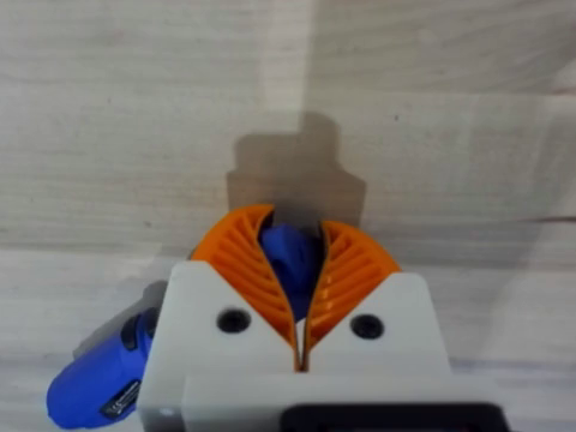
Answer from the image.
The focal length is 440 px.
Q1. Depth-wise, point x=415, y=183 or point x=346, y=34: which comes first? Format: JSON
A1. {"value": "point x=346, y=34"}

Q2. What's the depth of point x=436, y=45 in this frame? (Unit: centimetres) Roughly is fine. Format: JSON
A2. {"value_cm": 16}

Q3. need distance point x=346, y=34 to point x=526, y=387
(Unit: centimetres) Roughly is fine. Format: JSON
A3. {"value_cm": 26}

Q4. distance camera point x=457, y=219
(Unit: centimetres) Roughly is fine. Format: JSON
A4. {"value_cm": 21}

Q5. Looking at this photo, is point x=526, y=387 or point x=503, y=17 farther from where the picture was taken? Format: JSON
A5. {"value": "point x=526, y=387"}

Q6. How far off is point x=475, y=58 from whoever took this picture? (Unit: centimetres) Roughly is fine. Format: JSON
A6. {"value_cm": 17}

